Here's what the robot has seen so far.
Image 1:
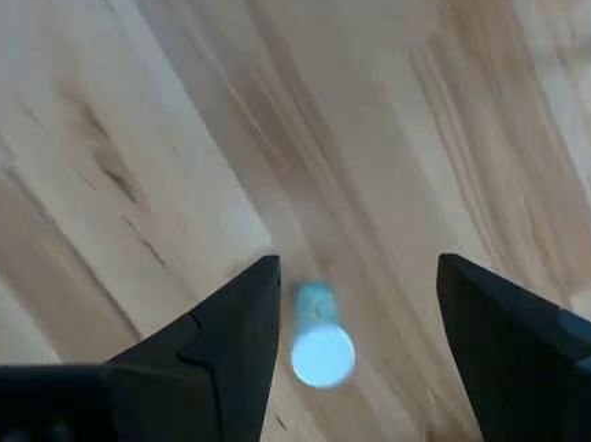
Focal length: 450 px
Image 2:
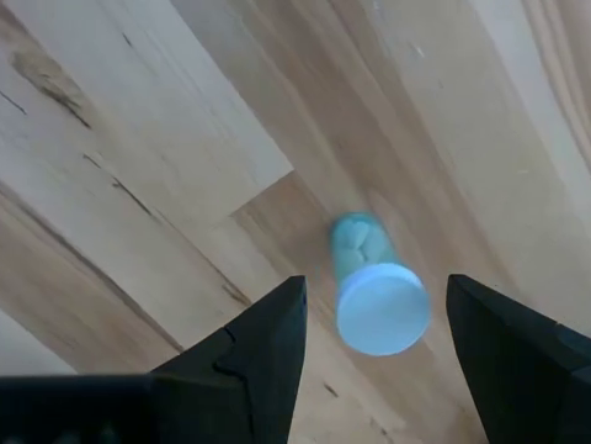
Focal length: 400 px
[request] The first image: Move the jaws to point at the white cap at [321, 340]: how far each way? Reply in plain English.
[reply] Slide 0.012 m left and 0.063 m down.
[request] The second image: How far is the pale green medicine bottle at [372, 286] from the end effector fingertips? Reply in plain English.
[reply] My estimate: 0.022 m.
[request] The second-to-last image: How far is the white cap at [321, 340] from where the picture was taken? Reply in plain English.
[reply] Its depth is about 0.181 m.
